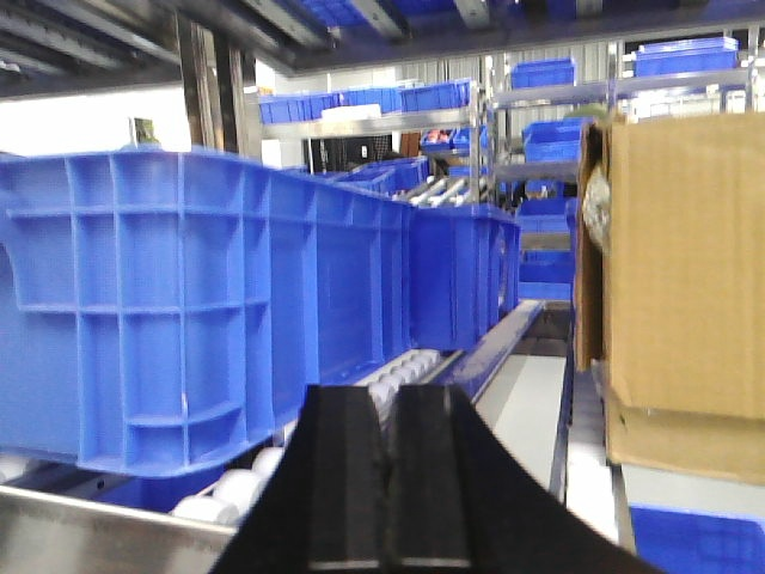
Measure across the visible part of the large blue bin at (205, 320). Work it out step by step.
Physical size ≈ 15.6 cm
Edges: (205, 152), (205, 468)
Apparent size = 468 - 152 = 316 px
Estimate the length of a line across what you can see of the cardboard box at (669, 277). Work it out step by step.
Physical size ≈ 18.4 cm
Edges: (669, 120), (669, 468)
Apparent size = 468 - 120 = 348 px
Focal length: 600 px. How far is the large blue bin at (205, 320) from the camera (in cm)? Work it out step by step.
Depth = focal length * physical size / apparent size = 600 * 15.6 / 316 = 29.6 cm
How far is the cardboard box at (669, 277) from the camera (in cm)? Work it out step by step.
Depth = focal length * physical size / apparent size = 600 * 18.4 / 348 = 31.7 cm
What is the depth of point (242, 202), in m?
0.32
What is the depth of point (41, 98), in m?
1.25
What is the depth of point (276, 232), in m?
0.37
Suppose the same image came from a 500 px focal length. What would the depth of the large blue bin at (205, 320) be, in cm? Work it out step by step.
Depth = focal length * physical size / apparent size = 500 * 15.6 / 316 = 24.7 cm
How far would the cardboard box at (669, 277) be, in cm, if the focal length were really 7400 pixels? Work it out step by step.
Depth = focal length * physical size / apparent size = 7400 * 18.4 / 348 = 391.3 cm
